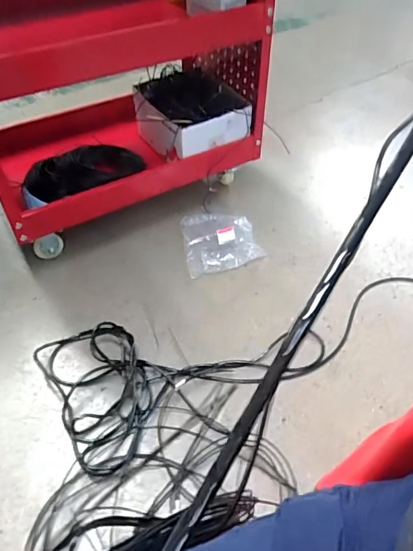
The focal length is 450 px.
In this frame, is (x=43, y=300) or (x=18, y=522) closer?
(x=18, y=522)

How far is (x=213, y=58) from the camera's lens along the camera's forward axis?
1.358 meters

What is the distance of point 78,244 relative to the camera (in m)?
1.289

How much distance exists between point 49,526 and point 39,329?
1.452 feet

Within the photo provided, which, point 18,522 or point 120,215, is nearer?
point 18,522

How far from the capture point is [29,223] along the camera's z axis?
1.108 meters

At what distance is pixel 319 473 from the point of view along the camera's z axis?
87.0 cm

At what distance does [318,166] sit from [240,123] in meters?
0.394

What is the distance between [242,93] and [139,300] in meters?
0.715

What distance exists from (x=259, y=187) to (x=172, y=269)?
44.2 centimetres

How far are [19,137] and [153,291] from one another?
32.36 inches

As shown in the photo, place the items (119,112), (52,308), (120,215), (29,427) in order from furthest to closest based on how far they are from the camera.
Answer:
(119,112) > (120,215) > (52,308) > (29,427)

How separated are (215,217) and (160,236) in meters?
0.177

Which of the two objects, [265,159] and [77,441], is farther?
[265,159]

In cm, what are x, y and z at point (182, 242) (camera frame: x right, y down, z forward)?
(-6.8, -9.5, 127.7)

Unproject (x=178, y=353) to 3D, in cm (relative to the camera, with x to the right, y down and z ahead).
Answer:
(-6.3, 17.4, 103.9)

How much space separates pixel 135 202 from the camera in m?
1.271

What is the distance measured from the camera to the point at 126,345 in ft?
3.430

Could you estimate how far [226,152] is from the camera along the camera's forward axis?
4.318ft

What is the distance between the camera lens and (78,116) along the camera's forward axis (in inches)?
62.11

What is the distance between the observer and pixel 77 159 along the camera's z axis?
1278 mm

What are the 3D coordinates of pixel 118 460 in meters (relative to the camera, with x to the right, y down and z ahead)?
(-0.165, 0.345, 0.882)

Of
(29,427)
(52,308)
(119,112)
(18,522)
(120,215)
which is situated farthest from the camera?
(119,112)
